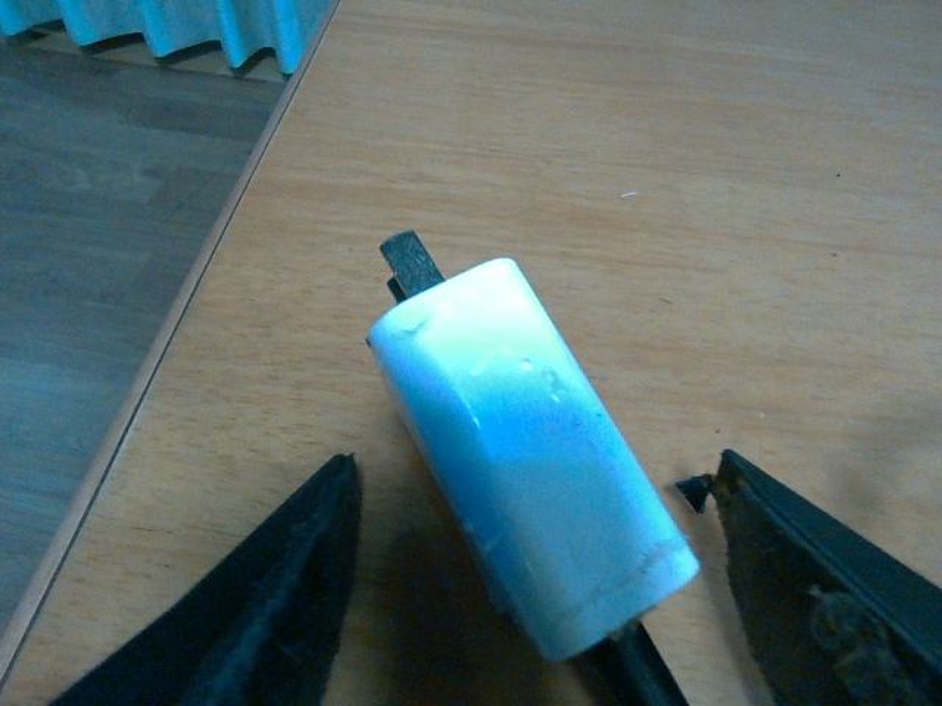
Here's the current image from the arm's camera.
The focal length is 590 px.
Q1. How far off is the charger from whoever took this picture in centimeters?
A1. 8 cm

